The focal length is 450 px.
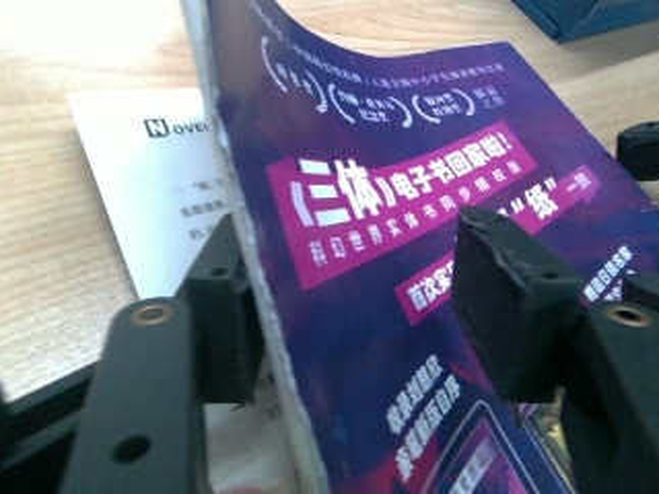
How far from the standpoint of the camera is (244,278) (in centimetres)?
7.9

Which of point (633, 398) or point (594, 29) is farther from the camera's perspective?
point (594, 29)

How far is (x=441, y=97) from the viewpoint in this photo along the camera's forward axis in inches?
6.56

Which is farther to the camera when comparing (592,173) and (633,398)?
(592,173)

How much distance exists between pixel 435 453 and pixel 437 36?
18.1 cm

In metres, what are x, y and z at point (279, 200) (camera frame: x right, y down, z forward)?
(-0.012, -0.011, 0.107)

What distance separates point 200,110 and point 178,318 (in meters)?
0.089

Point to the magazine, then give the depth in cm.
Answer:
(384,256), 12.2 cm

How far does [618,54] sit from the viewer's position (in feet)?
0.815

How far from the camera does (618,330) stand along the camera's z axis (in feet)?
0.211

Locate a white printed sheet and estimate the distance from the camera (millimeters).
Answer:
(155, 186), 123 millimeters

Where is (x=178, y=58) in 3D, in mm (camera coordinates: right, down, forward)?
(-52, -65, 153)

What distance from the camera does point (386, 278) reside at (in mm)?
118

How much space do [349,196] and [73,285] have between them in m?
0.073

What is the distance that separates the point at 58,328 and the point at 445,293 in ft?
0.315

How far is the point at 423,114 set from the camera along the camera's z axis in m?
0.159

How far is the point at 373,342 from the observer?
10.7 centimetres

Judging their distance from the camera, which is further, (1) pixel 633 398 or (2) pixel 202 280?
(2) pixel 202 280

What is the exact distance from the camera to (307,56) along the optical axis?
14.8 centimetres
